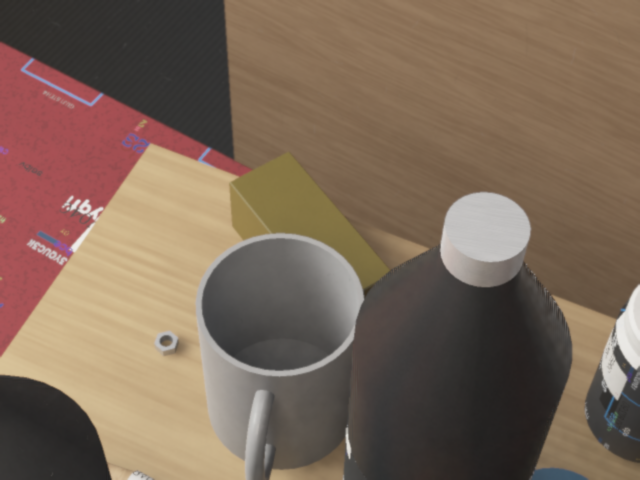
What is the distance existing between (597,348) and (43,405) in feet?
1.376

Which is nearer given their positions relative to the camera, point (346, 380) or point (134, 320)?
point (346, 380)

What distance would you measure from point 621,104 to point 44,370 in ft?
1.769

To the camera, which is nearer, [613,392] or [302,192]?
[613,392]

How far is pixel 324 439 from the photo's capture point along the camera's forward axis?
70.6 centimetres

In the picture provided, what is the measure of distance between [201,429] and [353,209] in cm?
66.5

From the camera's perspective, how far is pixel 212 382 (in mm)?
676

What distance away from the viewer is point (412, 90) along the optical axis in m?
1.174

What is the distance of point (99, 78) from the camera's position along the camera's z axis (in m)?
2.020

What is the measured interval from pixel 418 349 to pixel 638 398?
0.245 metres

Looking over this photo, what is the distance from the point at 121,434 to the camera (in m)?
0.732

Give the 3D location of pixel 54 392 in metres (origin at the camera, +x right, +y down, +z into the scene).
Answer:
(-0.101, 0.058, 0.476)

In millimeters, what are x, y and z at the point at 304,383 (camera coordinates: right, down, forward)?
(-8, 74, 641)

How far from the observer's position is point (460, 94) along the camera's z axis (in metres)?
1.140

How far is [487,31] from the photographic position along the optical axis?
106.3 cm

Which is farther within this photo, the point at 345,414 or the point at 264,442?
the point at 345,414

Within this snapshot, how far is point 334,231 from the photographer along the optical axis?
2.491 ft

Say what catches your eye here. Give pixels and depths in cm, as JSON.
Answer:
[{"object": "nut", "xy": [163, 338], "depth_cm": 76.6}, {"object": "bottle", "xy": [458, 357], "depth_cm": 46.2}]
